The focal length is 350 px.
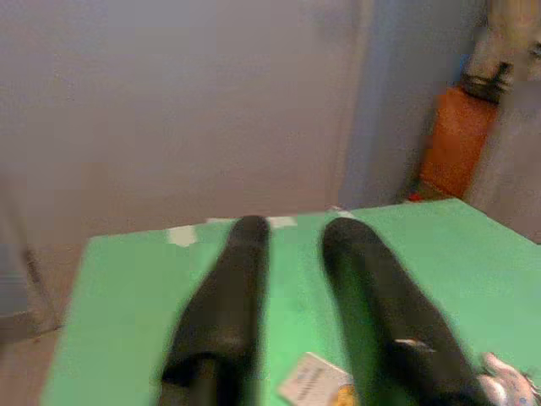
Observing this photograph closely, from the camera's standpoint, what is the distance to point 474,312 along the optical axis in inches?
15.06

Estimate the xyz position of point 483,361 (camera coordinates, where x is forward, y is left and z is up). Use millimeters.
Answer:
(294, -179, -134)

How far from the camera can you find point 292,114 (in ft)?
3.07

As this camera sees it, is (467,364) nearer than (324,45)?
Yes

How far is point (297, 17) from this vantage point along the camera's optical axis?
32.78 inches

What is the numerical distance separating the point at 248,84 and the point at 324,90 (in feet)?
0.73

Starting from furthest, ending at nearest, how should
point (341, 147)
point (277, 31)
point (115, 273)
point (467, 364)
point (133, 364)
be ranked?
point (341, 147), point (277, 31), point (115, 273), point (133, 364), point (467, 364)

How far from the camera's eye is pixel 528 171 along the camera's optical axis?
836 mm

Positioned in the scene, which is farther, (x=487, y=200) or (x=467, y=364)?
(x=487, y=200)

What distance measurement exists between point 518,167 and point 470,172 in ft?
0.55

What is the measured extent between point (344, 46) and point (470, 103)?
1.311 ft

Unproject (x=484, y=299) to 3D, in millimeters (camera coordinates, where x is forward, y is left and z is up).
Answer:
(405, -248, -111)

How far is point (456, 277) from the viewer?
0.44 metres

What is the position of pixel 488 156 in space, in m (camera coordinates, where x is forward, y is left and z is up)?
(0.899, -0.560, 0.127)

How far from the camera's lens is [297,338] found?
331 mm

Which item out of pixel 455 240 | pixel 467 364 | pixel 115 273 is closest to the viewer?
pixel 467 364

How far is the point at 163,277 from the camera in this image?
15.58 inches

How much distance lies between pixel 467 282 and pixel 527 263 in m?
0.12

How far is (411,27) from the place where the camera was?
967 millimetres

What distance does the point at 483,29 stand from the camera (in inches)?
40.78

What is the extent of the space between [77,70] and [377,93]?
2.556ft

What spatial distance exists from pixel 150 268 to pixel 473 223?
50.0cm

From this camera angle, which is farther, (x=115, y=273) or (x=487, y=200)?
(x=487, y=200)
